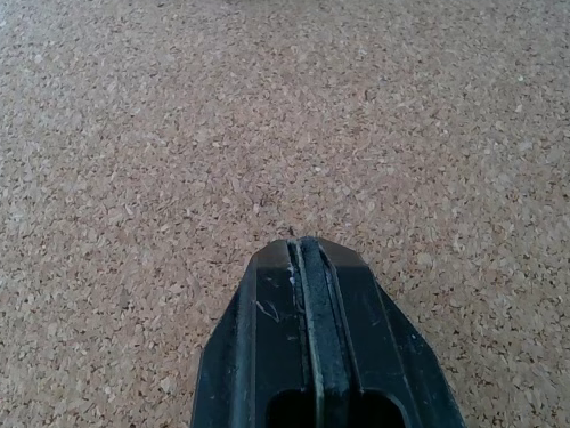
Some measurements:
When the surface at [317, 95] and the surface at [515, 274] are compared by camera distance, the farther is the surface at [317, 95].
Of the surface at [503, 148] and the surface at [263, 361], the more distant from the viewpoint is the surface at [503, 148].
The camera sees the surface at [73, 65] at a depth of 15 centimeters.
